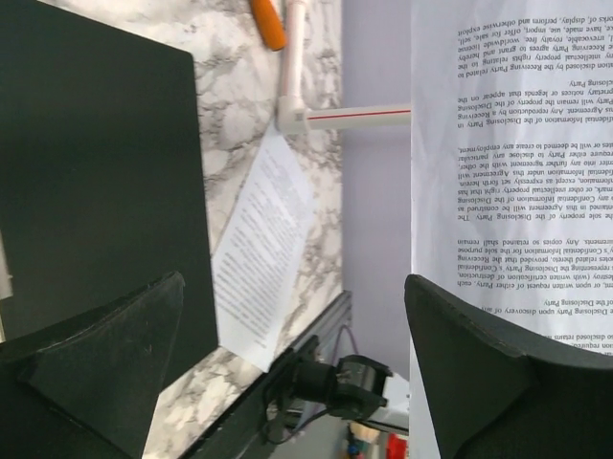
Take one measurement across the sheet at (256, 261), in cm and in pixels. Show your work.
True span ≈ 29.9 cm
Edges: (231, 351), (289, 146)
Apparent span = √((289 - 231)² + (351 - 146)²) = 213 px
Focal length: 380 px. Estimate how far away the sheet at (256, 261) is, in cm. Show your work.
Depth = focal length · true span / apparent span = 380 · 29.9 / 213 = 53.3 cm
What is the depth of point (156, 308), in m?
0.123
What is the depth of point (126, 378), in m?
0.104
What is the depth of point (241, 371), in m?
0.476
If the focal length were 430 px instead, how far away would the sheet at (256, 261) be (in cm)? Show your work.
Depth = focal length · true span / apparent span = 430 · 29.9 / 213 = 60.4 cm
